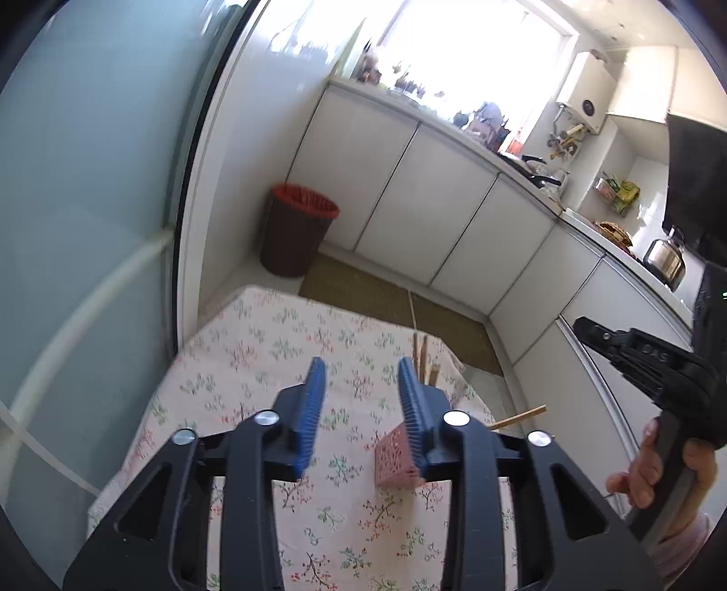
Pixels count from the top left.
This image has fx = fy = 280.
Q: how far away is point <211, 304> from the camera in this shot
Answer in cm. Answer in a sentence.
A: The camera is separated from point <211, 304> by 79 centimeters.
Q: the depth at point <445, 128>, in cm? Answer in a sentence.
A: Looking through the camera, point <445, 128> is about 94 centimeters away.
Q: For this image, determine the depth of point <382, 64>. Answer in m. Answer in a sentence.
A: In camera coordinates, point <382, 64> has a depth of 1.21 meters.
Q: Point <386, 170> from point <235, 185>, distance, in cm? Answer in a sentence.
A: Point <235, 185> lies at a distance from point <386, 170> of about 65 centimeters.
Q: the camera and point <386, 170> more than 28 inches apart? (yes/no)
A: Yes.
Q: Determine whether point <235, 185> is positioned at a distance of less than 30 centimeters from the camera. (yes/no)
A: No.
